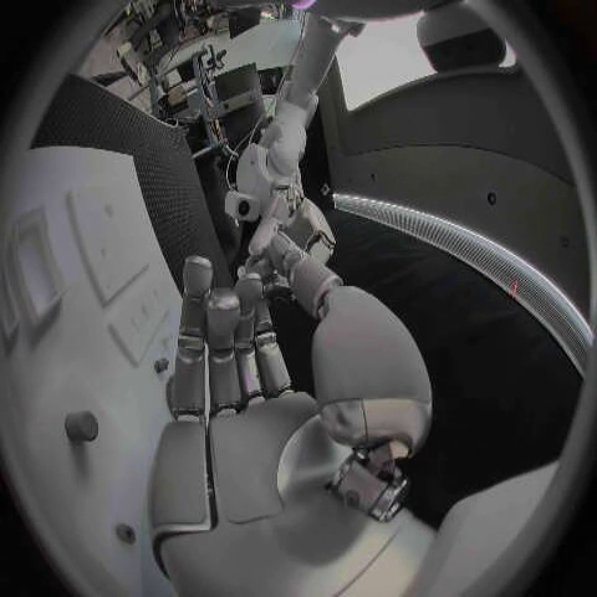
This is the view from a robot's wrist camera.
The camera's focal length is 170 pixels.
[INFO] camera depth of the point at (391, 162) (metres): 1.35
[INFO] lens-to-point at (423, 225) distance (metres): 1.34
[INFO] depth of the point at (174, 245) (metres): 0.30
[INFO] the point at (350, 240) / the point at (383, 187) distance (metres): 0.67
